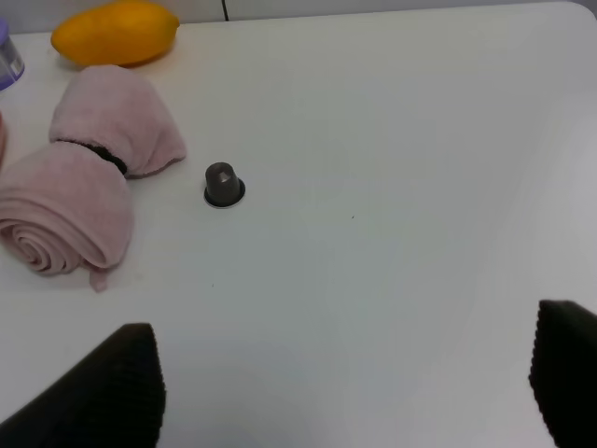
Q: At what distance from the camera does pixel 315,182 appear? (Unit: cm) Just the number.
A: 41.4
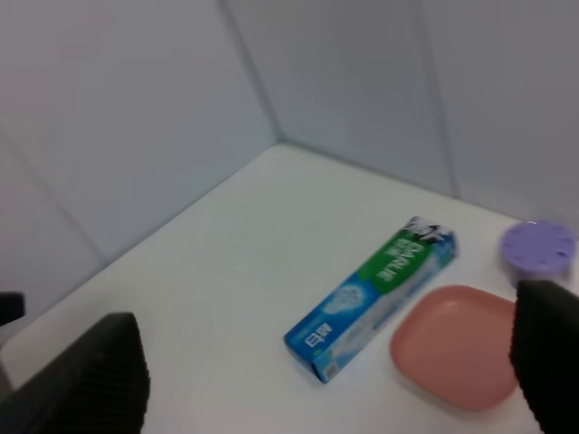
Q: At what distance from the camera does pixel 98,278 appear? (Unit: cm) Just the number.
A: 86.5
